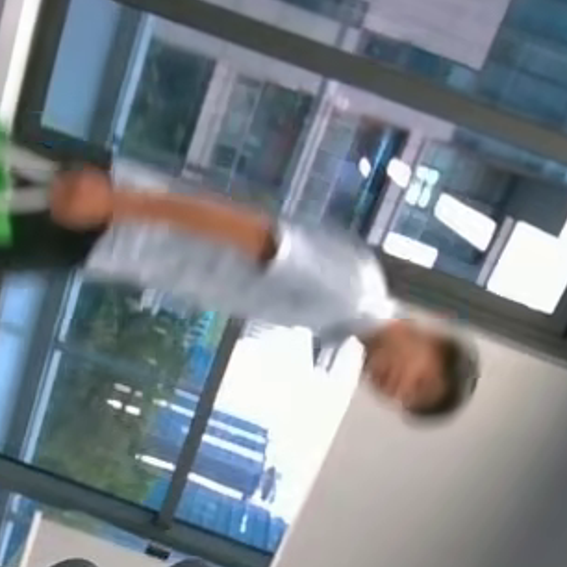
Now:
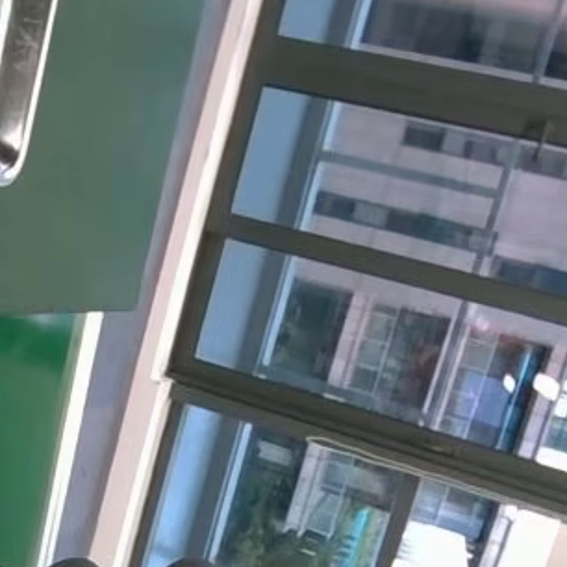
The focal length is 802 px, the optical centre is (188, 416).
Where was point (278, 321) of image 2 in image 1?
[134, 88]
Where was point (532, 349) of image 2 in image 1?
[390, 132]
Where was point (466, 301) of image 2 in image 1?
[325, 77]
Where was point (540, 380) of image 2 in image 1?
[394, 166]
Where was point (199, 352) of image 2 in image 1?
[45, 119]
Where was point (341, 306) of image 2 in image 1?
[204, 75]
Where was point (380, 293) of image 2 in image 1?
[244, 63]
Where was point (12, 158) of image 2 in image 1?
out of view
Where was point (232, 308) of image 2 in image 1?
[85, 70]
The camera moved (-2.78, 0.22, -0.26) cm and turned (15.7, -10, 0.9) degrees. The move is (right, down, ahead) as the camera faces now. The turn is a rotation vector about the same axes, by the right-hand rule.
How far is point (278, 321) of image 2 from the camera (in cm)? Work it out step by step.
Same point in image 1: (134, 88)
Lens distortion: small
Corrected for the turn = (134, 88) rotated by (-15.7, 10, -0.9) degrees = (271, 324)
Parallax in x = 271 - 278 = -7 px, too small to triangulate
Estimated depth ≈ 287.5 cm
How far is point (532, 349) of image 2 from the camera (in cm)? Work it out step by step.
Same point in image 1: (390, 132)
Lens distortion: small
Corrected for the turn = (390, 132) rotated by (-15.7, 10, -0.9) degrees = (528, 350)
Parallax in x = 528 - 532 = -4 px, too small to triangulate
Estimated depth ≈ 254.4 cm
